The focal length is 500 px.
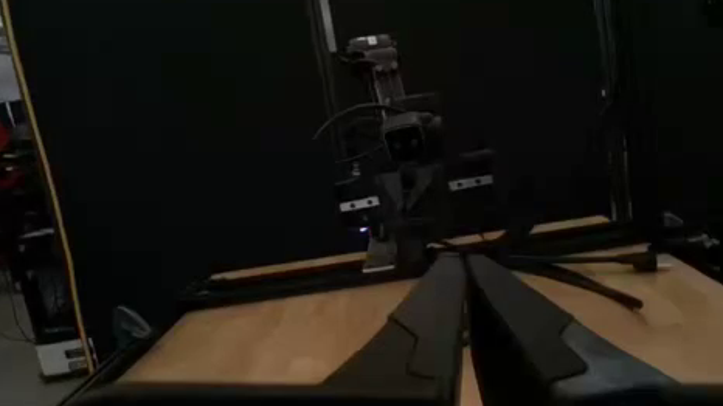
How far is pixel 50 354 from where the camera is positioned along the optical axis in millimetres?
2517

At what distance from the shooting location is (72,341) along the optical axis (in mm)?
2501

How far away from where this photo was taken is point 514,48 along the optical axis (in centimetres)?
118.7

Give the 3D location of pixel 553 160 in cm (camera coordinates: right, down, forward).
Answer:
(47.4, -10.5, 119.9)

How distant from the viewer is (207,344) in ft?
2.16

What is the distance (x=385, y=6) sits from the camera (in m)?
1.22

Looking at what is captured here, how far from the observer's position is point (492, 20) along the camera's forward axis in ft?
3.90

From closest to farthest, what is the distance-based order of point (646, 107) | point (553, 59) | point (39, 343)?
point (646, 107) → point (553, 59) → point (39, 343)

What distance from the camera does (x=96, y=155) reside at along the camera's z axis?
4.349 ft

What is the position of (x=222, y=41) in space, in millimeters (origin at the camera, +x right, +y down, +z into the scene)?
(-336, -398, 1257)

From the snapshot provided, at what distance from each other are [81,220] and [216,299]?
2.525ft

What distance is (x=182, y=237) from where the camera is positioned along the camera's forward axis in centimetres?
133.5

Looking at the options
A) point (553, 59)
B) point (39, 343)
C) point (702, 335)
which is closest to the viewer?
point (702, 335)

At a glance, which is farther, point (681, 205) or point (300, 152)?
point (300, 152)

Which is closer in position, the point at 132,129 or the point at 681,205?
the point at 681,205

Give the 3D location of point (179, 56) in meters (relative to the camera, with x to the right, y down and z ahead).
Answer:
(-0.443, -0.360, 1.268)

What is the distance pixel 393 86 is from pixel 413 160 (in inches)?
9.36

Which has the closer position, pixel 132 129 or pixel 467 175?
pixel 467 175

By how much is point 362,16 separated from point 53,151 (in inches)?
33.31

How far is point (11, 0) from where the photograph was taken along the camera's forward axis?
1277 millimetres

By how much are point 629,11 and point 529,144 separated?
504mm

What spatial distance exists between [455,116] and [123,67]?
0.82m

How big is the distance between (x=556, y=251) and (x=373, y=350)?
720 millimetres
